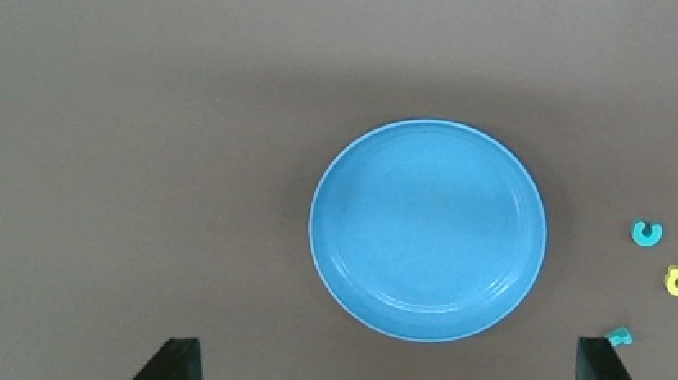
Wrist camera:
* **the blue plate located at (x=426, y=230) distance (gripper tips):** 15 in
